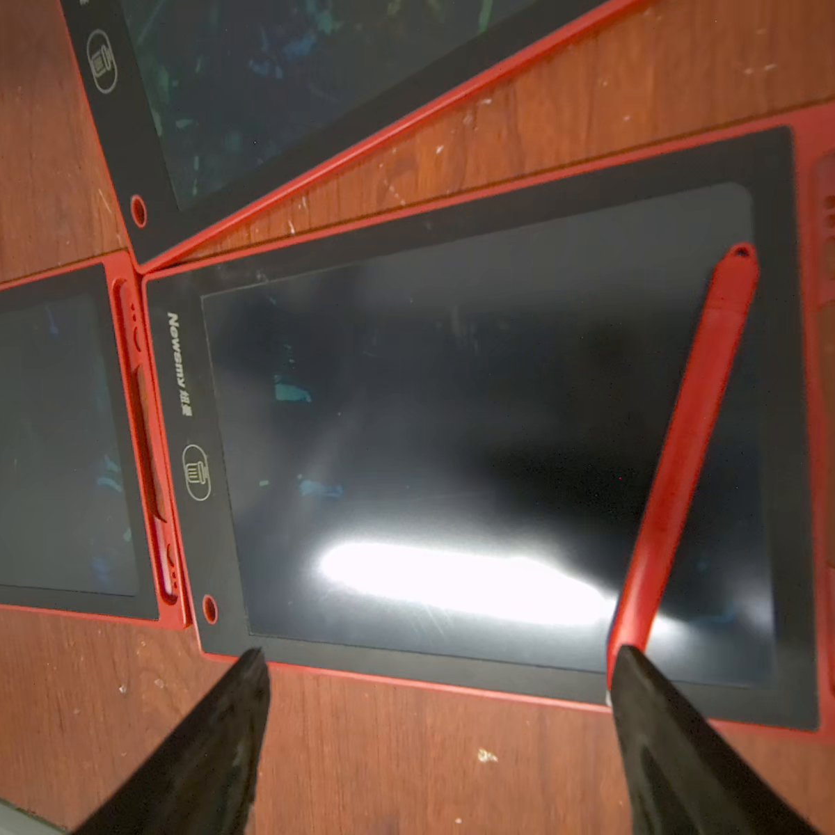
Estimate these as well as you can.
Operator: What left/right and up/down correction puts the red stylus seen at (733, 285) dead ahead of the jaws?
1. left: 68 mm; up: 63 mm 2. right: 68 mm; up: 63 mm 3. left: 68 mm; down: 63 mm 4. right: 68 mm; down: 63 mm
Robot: 2
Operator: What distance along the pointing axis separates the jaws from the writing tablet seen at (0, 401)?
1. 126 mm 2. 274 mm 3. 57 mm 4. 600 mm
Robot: 1
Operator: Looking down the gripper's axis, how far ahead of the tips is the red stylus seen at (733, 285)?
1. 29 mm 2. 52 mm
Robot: 2
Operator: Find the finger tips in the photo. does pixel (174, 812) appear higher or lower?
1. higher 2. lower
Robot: 2
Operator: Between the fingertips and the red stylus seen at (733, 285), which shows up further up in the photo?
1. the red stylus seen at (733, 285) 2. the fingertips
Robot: 1
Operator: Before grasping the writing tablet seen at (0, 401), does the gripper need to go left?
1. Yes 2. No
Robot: 1
